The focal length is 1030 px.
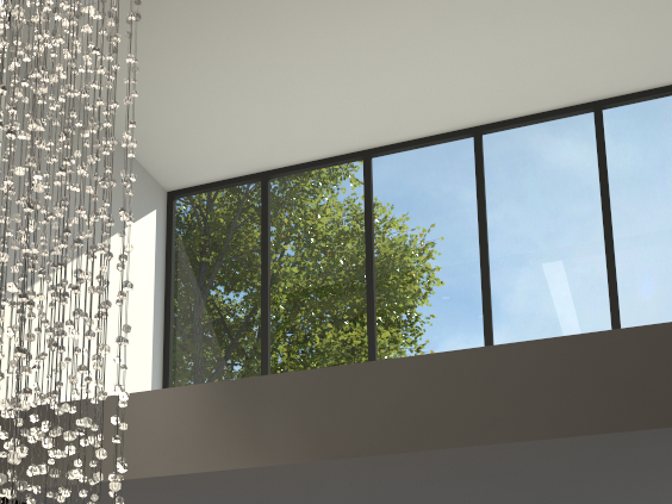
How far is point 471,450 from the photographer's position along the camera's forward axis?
5.02 metres

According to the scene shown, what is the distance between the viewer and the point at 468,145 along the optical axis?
8.34m

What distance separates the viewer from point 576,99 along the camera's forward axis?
8.10m

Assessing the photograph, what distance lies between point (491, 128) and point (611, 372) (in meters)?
3.71

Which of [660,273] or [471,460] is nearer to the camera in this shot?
[471,460]

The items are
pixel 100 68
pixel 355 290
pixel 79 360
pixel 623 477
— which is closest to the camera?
pixel 100 68

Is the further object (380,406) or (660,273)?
(660,273)

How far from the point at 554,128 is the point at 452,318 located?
1603 mm

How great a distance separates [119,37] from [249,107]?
3.34 meters

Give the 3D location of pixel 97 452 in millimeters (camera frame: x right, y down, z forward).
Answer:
(-921, 758, 3863)

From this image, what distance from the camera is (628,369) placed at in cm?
488

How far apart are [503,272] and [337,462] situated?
9.91 feet

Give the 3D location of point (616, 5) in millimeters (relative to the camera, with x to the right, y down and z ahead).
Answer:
(1750, -1496, 7200)

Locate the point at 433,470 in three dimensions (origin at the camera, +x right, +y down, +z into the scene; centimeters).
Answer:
(52, 113, 536)

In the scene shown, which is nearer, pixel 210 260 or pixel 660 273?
pixel 660 273

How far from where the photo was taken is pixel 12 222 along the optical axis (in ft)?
21.8

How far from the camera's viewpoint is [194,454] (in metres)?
5.38

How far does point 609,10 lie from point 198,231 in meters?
3.53

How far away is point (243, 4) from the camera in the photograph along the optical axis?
6.99 m

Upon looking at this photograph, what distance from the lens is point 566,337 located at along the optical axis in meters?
5.03

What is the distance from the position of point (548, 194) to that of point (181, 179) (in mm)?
2991

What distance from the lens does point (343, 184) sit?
855 centimetres

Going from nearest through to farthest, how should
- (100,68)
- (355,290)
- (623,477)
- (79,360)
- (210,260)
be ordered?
1. (100,68)
2. (623,477)
3. (79,360)
4. (355,290)
5. (210,260)
